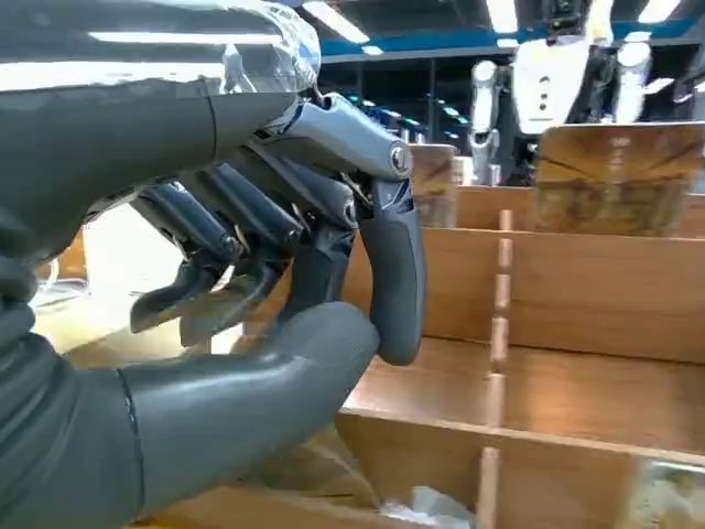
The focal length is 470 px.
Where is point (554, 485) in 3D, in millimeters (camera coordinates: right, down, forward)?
(46, 50, 104)

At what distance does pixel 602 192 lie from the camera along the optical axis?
163mm

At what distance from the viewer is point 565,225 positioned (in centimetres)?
17.5

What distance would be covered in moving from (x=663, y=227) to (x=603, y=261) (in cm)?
2.4

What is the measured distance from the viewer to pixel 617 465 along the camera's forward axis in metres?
0.10

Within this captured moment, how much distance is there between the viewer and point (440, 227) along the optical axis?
0.19 m

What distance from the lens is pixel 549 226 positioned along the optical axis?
0.18 m

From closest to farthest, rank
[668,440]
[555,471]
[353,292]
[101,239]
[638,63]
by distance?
[555,471] < [668,440] < [353,292] < [101,239] < [638,63]

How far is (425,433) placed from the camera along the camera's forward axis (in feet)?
0.37

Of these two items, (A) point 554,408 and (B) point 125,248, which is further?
(B) point 125,248

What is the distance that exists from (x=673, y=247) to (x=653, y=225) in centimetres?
1.0

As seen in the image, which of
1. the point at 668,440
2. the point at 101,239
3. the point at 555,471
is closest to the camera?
the point at 555,471

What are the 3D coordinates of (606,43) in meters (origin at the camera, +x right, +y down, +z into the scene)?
(0.873, -0.762, 1.582)

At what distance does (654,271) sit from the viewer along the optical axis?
167 mm

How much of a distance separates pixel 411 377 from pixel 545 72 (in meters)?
1.76

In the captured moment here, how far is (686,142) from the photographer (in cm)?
14.4

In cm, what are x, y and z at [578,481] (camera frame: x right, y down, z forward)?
(5.0, 4.8, 10.2)

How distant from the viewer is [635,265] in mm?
169

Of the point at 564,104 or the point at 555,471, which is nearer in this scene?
the point at 555,471

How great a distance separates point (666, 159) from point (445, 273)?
3.38 inches

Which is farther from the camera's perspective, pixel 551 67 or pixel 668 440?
pixel 551 67

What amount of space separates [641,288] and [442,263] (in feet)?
0.24

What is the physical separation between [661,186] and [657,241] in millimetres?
21
